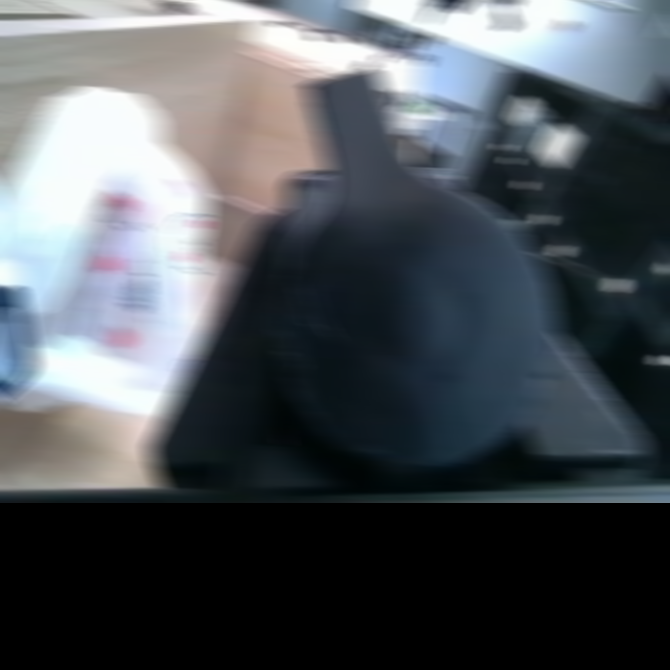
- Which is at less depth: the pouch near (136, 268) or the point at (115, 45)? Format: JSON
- {"answer": "point at (115, 45)"}
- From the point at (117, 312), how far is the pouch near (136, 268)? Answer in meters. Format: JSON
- {"answer_m": 0.058}
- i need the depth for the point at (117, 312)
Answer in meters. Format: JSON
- {"answer_m": 0.532}
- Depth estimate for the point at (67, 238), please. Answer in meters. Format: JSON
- {"answer_m": 0.342}
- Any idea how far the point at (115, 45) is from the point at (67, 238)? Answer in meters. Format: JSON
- {"answer_m": 0.182}
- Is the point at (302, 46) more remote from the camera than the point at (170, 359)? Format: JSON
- {"answer": true}
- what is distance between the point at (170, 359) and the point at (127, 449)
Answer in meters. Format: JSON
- {"answer_m": 0.129}
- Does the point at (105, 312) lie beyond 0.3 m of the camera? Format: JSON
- {"answer": true}
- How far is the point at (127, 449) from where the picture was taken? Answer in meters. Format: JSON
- {"answer_m": 0.555}
